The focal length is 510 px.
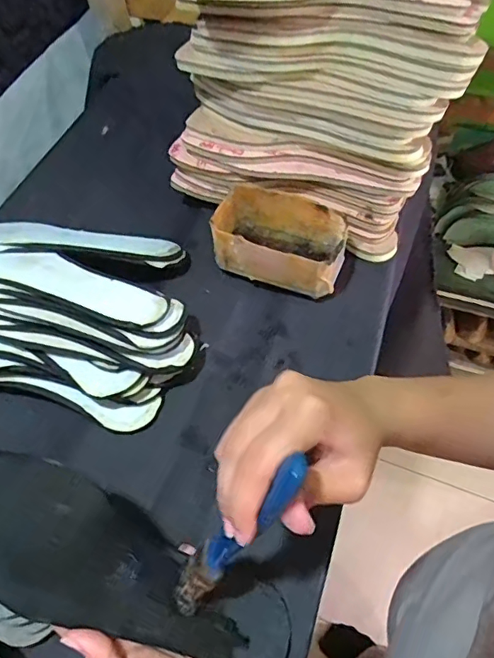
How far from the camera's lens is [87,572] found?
30.4 cm

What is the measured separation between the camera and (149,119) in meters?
0.70

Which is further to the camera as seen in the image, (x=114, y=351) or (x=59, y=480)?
(x=114, y=351)

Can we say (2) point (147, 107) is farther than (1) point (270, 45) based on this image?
Yes

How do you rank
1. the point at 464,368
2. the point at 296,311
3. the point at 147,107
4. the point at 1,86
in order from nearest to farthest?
the point at 296,311 < the point at 147,107 < the point at 1,86 < the point at 464,368

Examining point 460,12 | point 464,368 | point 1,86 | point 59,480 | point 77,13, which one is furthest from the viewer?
point 464,368

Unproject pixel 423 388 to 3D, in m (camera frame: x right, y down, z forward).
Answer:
(0.112, 0.037, 0.323)

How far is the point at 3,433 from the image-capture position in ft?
1.50

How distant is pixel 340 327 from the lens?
0.51m

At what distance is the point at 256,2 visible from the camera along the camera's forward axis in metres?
0.39

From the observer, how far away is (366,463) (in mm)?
262

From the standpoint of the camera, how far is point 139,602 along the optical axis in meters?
0.31

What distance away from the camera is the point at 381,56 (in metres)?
0.42

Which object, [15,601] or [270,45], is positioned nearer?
[15,601]

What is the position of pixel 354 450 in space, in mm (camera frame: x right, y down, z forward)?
(55, 62, 261)

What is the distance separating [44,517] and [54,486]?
0.02 meters

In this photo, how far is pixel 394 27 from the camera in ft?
1.35

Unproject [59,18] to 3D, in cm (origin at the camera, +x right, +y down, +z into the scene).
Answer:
(-33.2, -55.0, 90.1)

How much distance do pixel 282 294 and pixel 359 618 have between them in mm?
938

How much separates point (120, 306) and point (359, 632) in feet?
3.36

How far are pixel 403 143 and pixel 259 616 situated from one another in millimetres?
400

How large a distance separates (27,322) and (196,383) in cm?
15.8

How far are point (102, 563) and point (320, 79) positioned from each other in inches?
16.47
